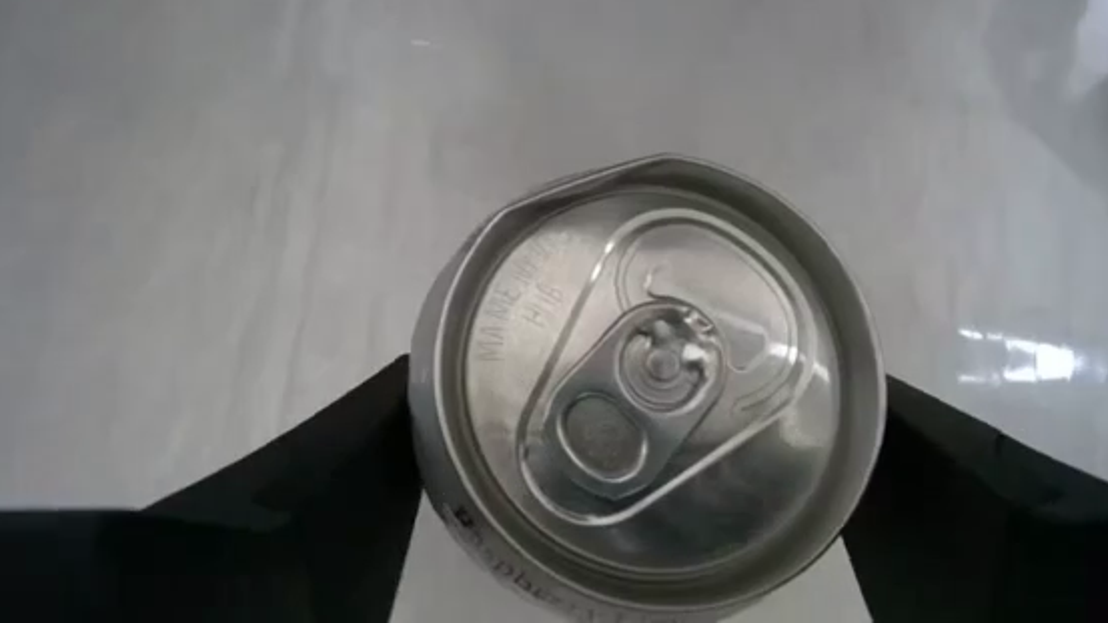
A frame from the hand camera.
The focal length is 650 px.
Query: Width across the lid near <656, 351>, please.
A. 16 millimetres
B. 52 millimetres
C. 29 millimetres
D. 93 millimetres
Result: B
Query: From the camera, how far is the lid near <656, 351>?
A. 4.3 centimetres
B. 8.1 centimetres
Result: B
